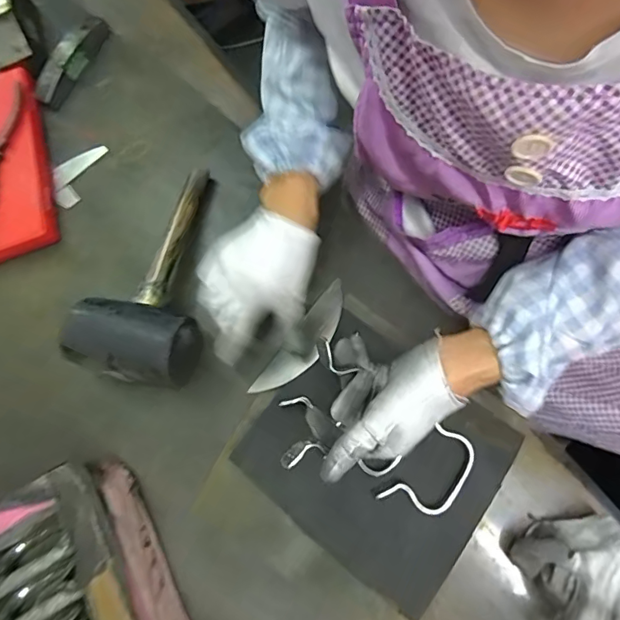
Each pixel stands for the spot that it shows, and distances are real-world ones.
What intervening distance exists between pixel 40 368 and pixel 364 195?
1.294 feet

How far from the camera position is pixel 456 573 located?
0.410m

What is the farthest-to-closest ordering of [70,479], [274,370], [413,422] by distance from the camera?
[274,370], [70,479], [413,422]

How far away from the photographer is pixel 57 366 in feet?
1.680

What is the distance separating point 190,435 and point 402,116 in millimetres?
358

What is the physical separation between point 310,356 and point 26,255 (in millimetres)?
359

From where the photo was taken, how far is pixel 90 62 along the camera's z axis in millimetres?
616

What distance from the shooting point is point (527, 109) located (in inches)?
8.20

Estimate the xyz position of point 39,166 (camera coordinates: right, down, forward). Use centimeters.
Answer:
(-32.9, -17.7, 56.6)

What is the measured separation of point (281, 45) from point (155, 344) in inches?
11.83

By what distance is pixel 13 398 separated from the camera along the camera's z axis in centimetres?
51.8

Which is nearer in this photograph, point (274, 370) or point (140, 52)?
point (274, 370)

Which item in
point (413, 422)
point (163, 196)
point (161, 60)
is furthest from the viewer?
point (161, 60)

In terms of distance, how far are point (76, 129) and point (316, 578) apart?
1.880 feet

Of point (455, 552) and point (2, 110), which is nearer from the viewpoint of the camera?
point (455, 552)

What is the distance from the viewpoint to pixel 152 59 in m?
0.612

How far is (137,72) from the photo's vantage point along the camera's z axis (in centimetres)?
60.7

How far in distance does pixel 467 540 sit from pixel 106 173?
0.550 m

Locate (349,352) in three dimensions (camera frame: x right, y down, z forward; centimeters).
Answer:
(3.1, 3.1, 37.1)

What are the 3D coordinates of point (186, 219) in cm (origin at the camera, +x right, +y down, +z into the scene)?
(-13.3, -10.0, 50.2)

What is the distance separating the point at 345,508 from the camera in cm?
42.9

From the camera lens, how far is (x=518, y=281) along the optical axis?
13.40 inches

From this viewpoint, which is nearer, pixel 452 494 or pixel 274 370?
pixel 452 494
